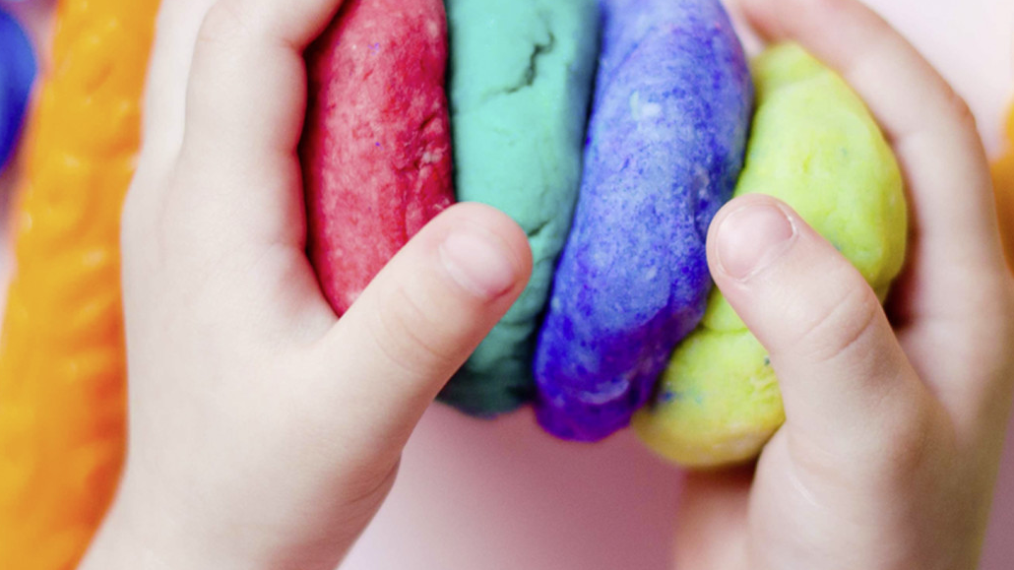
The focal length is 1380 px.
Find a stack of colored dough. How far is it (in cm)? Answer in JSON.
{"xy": [585, 177], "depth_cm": 18.2}
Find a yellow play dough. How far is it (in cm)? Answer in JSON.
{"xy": [834, 203], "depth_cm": 17.6}
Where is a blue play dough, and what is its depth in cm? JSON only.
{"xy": [644, 201], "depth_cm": 17.3}
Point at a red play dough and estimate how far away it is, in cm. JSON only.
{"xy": [377, 126], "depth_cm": 17.1}
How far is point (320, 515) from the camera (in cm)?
17.8
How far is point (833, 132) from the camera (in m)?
0.180
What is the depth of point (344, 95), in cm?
17.4
